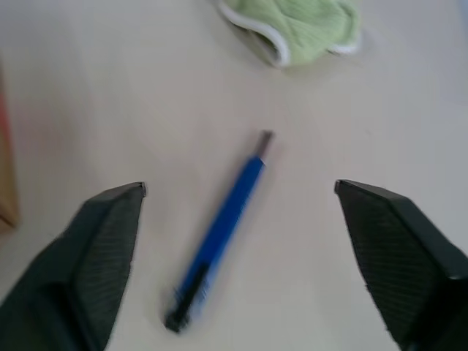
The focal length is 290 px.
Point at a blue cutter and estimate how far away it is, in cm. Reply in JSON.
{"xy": [219, 233], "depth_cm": 17.3}
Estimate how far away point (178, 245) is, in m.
0.170
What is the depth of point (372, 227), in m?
0.079
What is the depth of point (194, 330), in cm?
15.0
